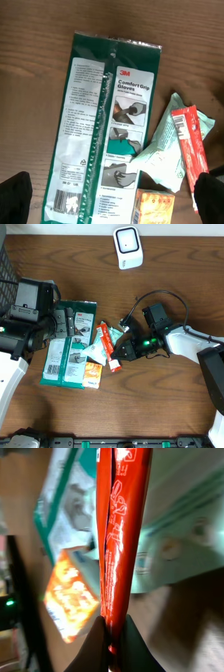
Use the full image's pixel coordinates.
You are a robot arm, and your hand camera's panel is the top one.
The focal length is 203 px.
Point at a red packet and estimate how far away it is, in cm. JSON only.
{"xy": [191, 146], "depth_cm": 28.3}
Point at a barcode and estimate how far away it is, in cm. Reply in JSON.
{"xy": [66, 200], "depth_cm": 27.9}
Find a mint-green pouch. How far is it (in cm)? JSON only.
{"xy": [166, 158], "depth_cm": 28.2}
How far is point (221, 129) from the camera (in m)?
0.327
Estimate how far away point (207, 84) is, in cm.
33.0
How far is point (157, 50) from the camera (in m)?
0.319
